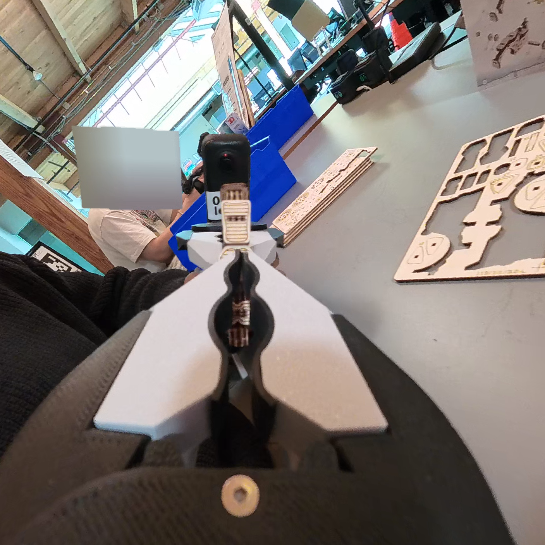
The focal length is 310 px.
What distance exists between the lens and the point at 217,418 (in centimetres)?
7.3

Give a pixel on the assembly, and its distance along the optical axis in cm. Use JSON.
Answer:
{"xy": [236, 222], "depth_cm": 15.8}

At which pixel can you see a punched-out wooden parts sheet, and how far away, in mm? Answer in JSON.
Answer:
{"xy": [498, 190], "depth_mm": 243}

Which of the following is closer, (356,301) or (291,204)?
(356,301)

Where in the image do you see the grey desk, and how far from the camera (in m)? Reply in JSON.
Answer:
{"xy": [434, 351], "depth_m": 0.188}

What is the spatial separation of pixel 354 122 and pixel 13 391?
27.16 inches

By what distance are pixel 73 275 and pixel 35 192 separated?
169.4 cm

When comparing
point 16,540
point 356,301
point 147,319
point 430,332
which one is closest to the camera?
point 16,540

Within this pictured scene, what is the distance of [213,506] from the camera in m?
0.047

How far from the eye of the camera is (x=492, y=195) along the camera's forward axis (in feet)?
0.796

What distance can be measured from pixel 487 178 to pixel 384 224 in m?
0.084

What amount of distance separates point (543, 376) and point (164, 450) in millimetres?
164

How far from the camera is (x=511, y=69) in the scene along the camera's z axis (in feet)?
1.128

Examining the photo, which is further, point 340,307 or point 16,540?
point 340,307

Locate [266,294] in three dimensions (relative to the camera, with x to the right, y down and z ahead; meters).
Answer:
(-0.003, 0.007, 0.103)

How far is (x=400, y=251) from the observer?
0.271 metres

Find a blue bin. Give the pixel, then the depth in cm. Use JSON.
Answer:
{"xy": [273, 150], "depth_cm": 60.4}

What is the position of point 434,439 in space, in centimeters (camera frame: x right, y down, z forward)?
(3.2, 3.3, 6.5)

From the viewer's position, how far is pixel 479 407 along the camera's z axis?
0.153 metres

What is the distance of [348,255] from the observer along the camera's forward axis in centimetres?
31.9

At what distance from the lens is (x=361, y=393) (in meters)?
0.072
